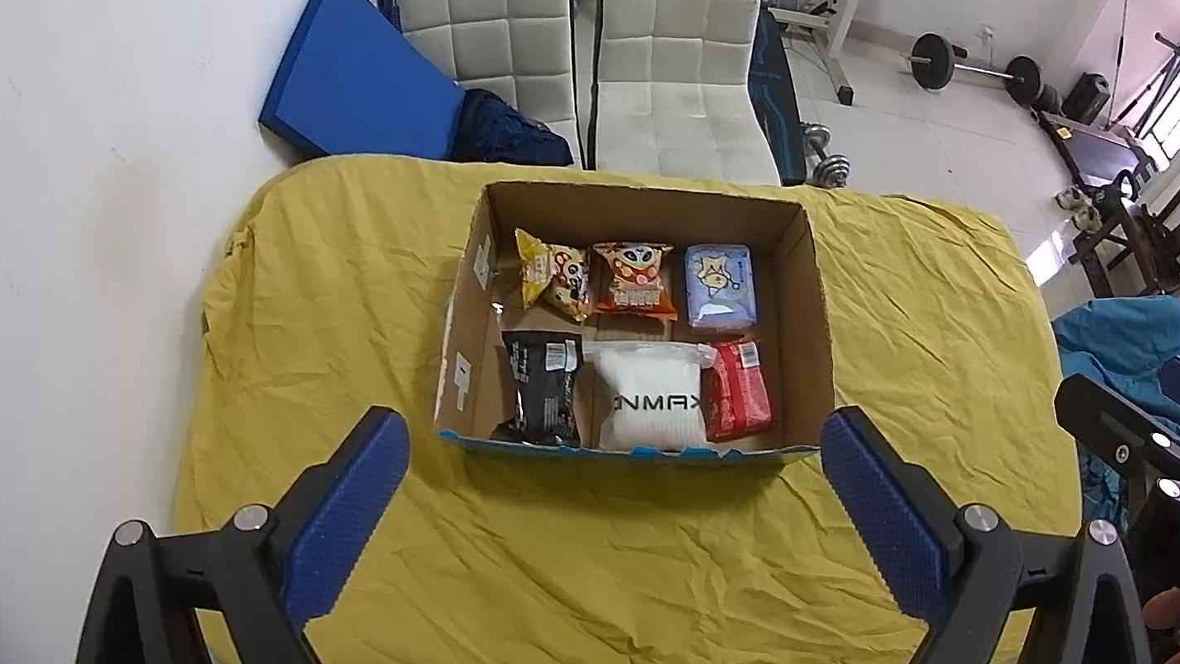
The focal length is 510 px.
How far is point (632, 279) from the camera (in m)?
0.512
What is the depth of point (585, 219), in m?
0.536
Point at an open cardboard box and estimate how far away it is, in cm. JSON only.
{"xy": [811, 313], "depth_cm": 45.8}
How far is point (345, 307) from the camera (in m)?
0.515
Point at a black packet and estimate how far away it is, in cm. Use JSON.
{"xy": [539, 387], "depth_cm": 47.0}
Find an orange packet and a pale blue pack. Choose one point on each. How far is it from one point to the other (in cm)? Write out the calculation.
Orange packet: at (634, 280), depth ~ 51.1 cm
Pale blue pack: at (721, 284), depth ~ 52.4 cm
Difference in the image plane ~ 9.2 cm
Depth difference = 52.4 - 51.1 = 1.3 cm
Straight-line distance = sqrt(difference in the image plane**2 + depth difference**2) = sqrt(9.2**2 + 1.3**2) = 9.3 cm
